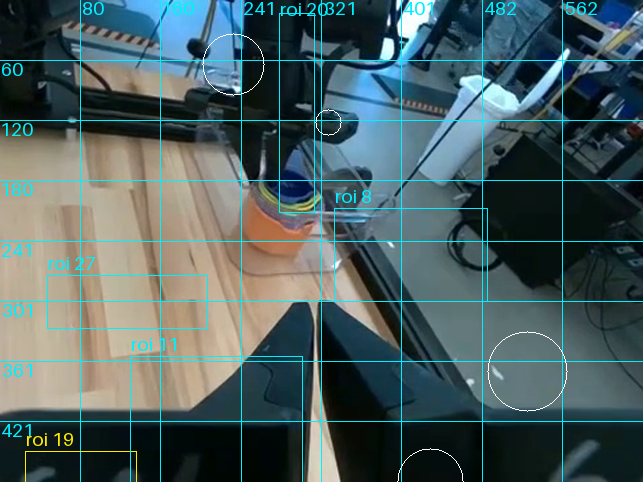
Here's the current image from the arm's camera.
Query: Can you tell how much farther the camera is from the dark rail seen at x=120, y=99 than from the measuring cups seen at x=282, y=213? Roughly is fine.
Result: 12cm
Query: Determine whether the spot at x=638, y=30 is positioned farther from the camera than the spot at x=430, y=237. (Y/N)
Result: Y
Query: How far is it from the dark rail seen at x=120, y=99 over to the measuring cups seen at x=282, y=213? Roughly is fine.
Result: 30cm
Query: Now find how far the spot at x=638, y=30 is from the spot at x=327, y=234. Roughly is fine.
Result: 326cm
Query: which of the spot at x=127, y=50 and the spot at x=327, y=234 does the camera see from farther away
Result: the spot at x=127, y=50
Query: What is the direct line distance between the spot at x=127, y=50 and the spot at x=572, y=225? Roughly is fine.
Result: 257cm
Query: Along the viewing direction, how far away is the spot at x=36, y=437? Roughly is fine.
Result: 3cm
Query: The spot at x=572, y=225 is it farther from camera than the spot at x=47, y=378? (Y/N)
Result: Y
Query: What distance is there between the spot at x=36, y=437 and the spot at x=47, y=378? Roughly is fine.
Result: 34cm
